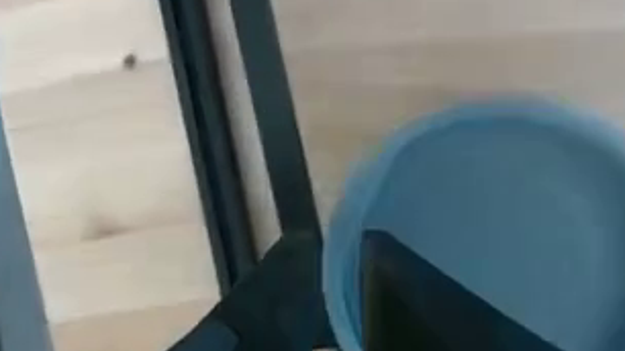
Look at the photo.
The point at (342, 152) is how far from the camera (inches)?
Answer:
~8.2in
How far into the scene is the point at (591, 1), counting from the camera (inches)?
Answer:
~7.5in
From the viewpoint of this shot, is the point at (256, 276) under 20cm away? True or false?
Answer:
true
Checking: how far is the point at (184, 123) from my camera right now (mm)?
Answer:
~352mm
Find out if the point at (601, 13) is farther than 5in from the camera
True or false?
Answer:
true
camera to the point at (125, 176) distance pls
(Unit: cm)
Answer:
~37.7cm
